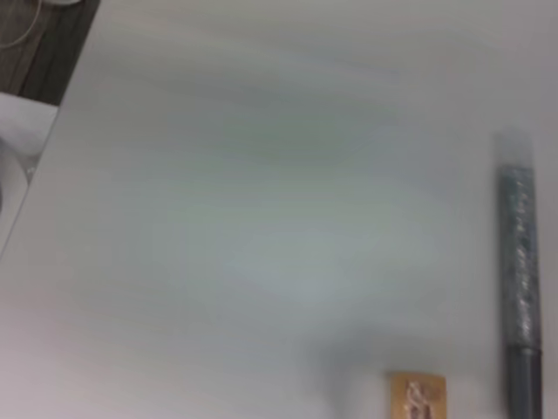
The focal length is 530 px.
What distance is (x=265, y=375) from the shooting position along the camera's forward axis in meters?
0.220

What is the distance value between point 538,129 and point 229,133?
5.77 inches

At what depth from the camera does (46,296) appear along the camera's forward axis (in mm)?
226

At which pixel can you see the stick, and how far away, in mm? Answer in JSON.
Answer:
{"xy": [520, 270], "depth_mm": 226}

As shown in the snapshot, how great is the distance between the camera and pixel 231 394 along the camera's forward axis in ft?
0.716

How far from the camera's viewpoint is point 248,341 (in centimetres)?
22.4

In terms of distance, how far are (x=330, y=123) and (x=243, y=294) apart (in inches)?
3.55

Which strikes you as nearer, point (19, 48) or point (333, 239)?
point (333, 239)

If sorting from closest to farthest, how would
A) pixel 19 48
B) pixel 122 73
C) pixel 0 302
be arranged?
1. pixel 0 302
2. pixel 122 73
3. pixel 19 48

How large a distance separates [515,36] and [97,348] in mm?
245

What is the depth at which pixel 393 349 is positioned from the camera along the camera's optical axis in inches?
8.86

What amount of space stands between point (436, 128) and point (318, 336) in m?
0.112

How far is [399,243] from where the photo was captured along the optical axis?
23.7cm

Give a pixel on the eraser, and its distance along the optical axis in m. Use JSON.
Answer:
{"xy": [416, 397], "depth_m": 0.210}

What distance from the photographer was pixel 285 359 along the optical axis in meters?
0.223

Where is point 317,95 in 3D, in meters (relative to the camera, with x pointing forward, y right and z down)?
(0.254, 0.016, -0.055)

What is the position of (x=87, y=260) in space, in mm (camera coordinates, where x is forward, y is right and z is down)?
(230, -85, 21)

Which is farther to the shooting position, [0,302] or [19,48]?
[19,48]

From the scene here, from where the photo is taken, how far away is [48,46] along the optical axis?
1.017 m
